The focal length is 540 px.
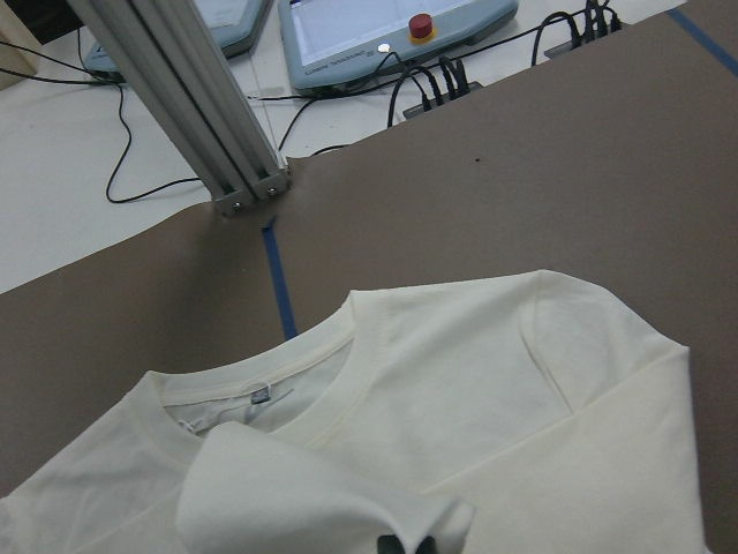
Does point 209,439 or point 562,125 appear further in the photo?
point 562,125

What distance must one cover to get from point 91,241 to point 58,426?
0.313 metres

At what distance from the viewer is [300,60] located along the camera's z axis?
674 millimetres

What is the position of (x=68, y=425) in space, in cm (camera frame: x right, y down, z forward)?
(-20.6, 9.9, 36.6)

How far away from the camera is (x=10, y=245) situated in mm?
657

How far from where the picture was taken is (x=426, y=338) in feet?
1.111

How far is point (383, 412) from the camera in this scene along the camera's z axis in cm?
31.9

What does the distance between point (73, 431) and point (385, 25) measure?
0.565m

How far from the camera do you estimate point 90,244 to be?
24.52 inches

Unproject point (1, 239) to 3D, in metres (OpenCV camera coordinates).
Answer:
(-0.460, -0.051, 0.667)

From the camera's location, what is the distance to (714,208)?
34.1 cm

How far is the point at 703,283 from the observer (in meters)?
0.316

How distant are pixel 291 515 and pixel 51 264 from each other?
56.9 cm

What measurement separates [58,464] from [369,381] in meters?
0.213

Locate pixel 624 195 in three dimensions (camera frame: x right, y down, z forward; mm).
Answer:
(172, -57, 363)

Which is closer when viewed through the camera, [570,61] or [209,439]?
[209,439]

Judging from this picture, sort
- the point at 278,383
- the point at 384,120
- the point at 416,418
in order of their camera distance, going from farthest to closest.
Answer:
the point at 384,120
the point at 278,383
the point at 416,418

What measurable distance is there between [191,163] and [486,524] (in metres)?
0.346

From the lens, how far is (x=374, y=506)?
165mm

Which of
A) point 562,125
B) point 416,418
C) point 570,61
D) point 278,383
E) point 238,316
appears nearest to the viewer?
point 416,418

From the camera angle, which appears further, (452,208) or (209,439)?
(452,208)

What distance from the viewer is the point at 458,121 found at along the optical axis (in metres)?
0.440

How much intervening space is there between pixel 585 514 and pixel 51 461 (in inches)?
12.92
